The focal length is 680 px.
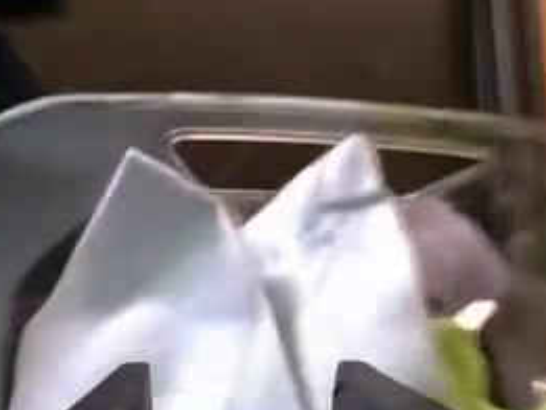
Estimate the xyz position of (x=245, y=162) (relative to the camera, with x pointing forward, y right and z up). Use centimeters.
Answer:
(26.3, -1.1, 1.6)

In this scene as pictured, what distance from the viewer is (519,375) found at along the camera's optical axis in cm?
24.3

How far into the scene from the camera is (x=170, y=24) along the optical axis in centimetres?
27.1

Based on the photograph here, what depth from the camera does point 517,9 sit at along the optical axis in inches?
12.42

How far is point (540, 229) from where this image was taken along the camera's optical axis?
0.897 feet

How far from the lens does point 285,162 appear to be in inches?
10.45

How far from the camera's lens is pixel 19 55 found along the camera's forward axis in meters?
0.247

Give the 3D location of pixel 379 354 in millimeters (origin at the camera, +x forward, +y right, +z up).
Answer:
(144, 22, -32)

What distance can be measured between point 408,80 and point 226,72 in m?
0.078

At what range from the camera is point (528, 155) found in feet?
0.933

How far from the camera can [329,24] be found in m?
0.294

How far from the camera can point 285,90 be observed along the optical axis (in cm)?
27.6

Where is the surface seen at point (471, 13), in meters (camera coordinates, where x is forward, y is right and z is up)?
(0.319, 0.085, 0.083)
